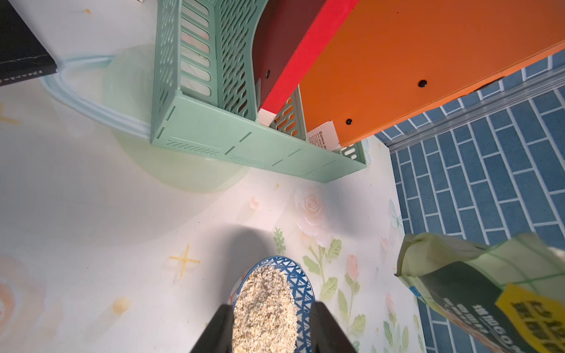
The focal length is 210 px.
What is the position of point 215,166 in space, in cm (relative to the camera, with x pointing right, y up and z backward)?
(-8.9, 1.1, -27.6)

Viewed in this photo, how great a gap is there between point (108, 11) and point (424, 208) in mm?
831

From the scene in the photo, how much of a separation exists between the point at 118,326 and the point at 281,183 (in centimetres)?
25.3

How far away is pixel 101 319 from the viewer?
163mm

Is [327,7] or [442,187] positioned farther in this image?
[442,187]

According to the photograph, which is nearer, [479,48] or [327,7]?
[327,7]

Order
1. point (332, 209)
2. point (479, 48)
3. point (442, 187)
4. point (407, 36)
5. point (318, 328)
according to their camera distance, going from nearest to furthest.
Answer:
point (318, 328) → point (479, 48) → point (407, 36) → point (332, 209) → point (442, 187)

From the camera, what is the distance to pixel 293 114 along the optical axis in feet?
0.994

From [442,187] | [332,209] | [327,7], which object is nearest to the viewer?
[327,7]

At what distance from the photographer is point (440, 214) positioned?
0.653 metres

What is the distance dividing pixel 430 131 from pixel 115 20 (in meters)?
0.832

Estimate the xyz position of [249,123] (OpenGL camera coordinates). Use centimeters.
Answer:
(-3.5, 5.0, -21.7)

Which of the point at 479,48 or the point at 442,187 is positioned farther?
the point at 442,187

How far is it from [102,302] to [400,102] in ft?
1.188

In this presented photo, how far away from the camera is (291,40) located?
180 mm

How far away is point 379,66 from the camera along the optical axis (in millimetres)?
283

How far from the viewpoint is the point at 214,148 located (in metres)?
0.253

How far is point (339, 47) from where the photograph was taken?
1.015 feet

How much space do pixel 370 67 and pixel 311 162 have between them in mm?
141

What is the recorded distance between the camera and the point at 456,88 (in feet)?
0.790

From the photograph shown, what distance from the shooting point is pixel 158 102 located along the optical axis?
0.730 ft

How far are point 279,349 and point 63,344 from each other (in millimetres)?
180

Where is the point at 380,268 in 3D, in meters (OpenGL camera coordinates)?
(0.228, -0.203, -0.501)
